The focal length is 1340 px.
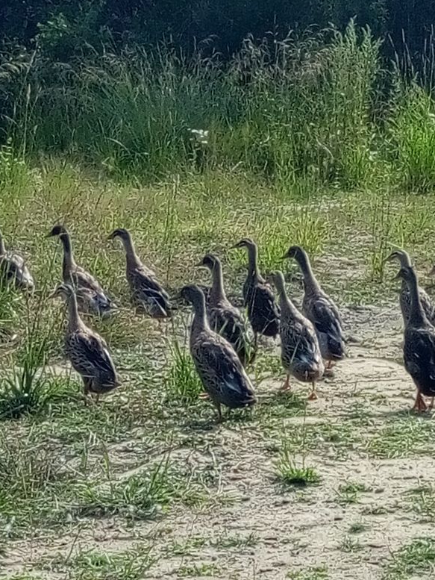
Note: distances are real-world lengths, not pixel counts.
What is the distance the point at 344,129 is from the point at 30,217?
14.7 feet

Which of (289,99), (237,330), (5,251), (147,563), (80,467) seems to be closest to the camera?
(147,563)

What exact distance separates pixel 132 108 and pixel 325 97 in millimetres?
2072

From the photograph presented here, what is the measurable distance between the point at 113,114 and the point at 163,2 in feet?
17.4

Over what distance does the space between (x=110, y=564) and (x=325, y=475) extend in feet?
4.31

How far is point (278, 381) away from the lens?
748cm

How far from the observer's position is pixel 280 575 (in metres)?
5.01

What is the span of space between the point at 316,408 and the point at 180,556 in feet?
6.49

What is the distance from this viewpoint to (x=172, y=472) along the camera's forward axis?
5.99m

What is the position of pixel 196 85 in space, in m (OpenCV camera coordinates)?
(-0.23, -2.28, 15.01)

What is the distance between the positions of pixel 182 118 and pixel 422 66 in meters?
5.35

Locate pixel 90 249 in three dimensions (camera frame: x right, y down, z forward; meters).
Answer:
(-0.92, -0.29, 9.75)

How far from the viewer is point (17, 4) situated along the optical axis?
1973 cm

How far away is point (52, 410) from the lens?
6.84 metres

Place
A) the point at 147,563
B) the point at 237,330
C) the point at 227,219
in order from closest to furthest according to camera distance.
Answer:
the point at 147,563, the point at 237,330, the point at 227,219

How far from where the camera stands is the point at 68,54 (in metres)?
17.8

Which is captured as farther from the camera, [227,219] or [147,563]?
[227,219]

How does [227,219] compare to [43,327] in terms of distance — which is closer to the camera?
[43,327]

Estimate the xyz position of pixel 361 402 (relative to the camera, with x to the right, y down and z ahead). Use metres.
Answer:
(0.76, 0.59, 7.08)

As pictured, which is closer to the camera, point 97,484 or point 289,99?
point 97,484

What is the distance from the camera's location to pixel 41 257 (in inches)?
368

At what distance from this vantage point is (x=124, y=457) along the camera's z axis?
20.5 feet

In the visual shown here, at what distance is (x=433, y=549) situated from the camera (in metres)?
5.18
